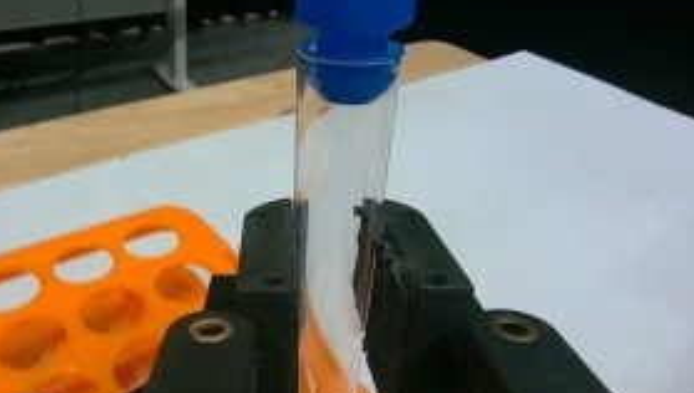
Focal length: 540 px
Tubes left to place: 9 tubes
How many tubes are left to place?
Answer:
There are 9 tubes left to place.
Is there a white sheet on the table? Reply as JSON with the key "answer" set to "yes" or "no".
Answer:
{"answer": "yes"}
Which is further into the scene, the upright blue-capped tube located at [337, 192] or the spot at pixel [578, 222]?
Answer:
spot at pixel [578, 222]
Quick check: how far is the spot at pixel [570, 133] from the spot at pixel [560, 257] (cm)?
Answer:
15.2
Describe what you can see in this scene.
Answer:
Black gripper jaws hold a clear tube with a blue cap upright. To the left is an orange rack with round holes, and a large white sheet covers much of the wooden table. The background beyond the table is dark.
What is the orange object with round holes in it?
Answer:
A test tube rack
